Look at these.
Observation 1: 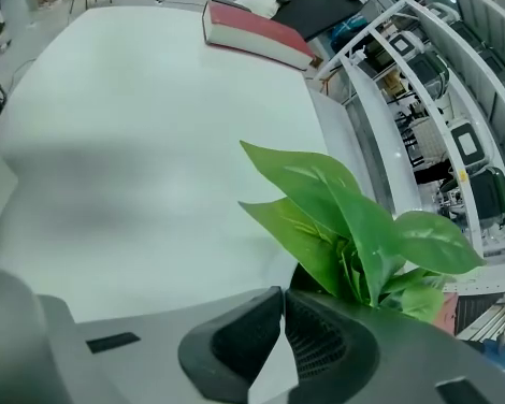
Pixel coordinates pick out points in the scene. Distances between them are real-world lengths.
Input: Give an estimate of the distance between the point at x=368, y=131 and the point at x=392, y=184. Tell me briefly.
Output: It's about 1078 millimeters.
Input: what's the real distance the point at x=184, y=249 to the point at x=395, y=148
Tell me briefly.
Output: About 1502 millimeters.
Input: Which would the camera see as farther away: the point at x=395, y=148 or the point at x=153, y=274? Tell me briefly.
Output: The point at x=395, y=148, by depth.
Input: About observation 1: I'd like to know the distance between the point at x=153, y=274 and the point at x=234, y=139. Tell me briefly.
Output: Approximately 208 millimeters.
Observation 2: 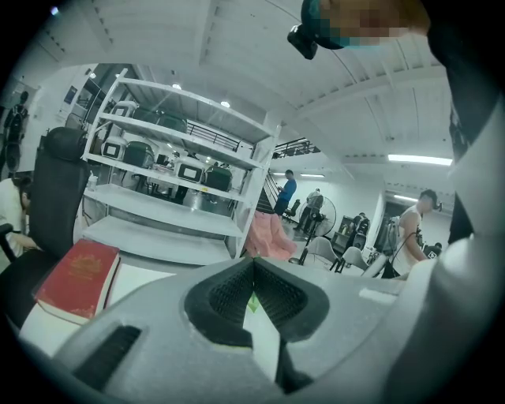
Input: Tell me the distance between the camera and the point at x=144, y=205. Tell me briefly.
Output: Estimated at 1056 millimeters.
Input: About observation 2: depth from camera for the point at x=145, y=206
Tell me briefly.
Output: Close to 1049 millimeters.
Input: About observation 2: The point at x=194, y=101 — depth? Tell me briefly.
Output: I'd estimate 981 millimeters.
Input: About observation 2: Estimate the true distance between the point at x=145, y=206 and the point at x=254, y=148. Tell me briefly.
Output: It's about 1721 millimeters.
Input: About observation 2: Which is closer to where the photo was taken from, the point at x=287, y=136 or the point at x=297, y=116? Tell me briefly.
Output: The point at x=297, y=116 is closer.
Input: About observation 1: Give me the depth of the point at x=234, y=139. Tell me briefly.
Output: 242 millimeters, roughly.
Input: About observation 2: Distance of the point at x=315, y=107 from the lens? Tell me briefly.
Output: Depth: 1552 millimeters.
